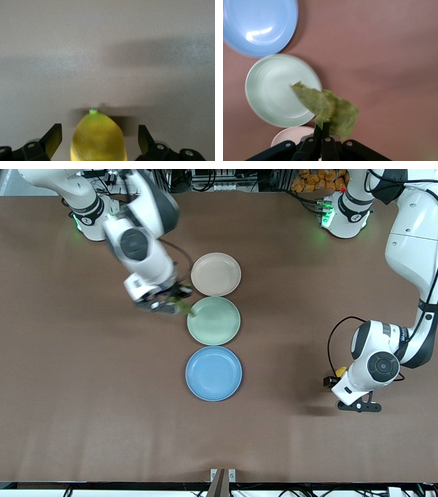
The separation between the fingertips and the yellow lemon @ (97, 144) measures 4cm.
